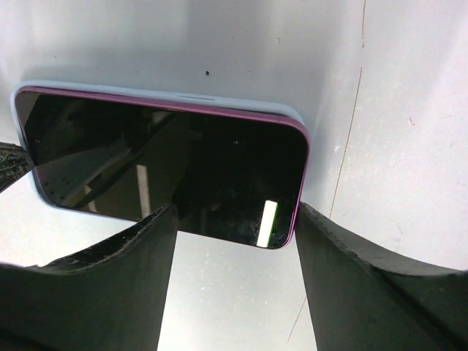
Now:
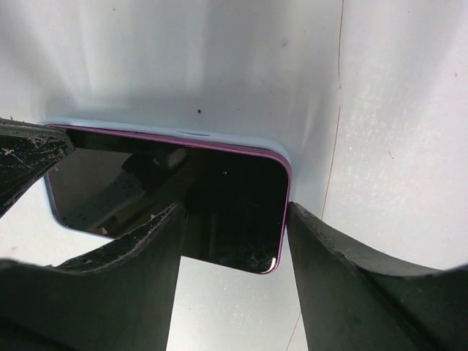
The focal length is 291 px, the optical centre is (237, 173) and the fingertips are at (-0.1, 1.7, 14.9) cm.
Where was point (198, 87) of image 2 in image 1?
[204, 43]
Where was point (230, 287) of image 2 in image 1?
[235, 268]
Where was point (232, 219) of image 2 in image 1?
[243, 191]
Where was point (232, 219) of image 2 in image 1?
[243, 190]
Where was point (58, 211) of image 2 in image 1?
[43, 186]
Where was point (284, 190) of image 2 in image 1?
[302, 161]
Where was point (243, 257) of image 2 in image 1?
[253, 232]
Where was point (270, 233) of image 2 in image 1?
[284, 207]
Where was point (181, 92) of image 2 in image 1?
[182, 48]
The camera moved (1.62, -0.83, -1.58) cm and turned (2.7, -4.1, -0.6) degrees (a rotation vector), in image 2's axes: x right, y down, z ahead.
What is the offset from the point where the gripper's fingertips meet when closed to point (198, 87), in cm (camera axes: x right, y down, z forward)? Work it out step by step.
Same point in image 1: (204, 43)
Lens distortion: small
Corrected for the turn = (204, 43) rotated by (-2.7, 4.1, 0.6) degrees = (227, 60)
Disparity in x = 227 − 198 = 29 px
Pixels from centre = 227 − 237 = -10 px
Depth = (focal length × move right − pixels from centre × move ahead) / disparity = (291 × 1.62 − (-10) × (-1.58)) / 29 = (471.42 − 15.8) / 29 = 455.62 / 29 = 15.7 cm
Right of the camera = (x − centre x) × depth / focal length = (198 − 237) × 15.7 / 291 = -2.1 cm
Down from the camera = (y − centre y) × depth / focal length = (87 − 173) × 15.7 / 291 = -4.6 cm
From the fingertips = (right, down, depth) − fingertips = (-2.1, -4.6, 15.7) − (-0.1, 1.7, 14.9) = (-2.0, -6.3, 0.8) cm
Is that point where the fingertips would close? no
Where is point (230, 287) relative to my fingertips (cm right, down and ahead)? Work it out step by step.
Same point in image 1: (235, 268)
Lens distortion: small
Corrected for the turn = (235, 268) rotated by (-2.7, 4.1, 0.6) degrees = (255, 284)
Disparity in x = 255 − 230 = 25 px
Pixels from centre = 255 − 237 = 18 px
Depth = (focal length × move right − pixels from centre × move ahead) / disparity = (291 × 1.62 − 18 × (-1.58)) / 25 = (471.42 − (-28.44)) / 25 = 499.86 / 25 = 20.0 cm
Right of the camera = (x − centre x) × depth / focal length = (230 − 237) × 20.0 / 291 = -0.5 cm
Down from the camera = (y − centre y) × depth / focal length = (287 − 173) × 20.0 / 291 = 7.8 cm
From the fingertips = (right, down, depth) − fingertips = (-0.5, 7.8, 20.0) − (-0.1, 1.7, 14.9) = (-0.4, 6.1, 5.1) cm
Is that point where the fingertips would close? no
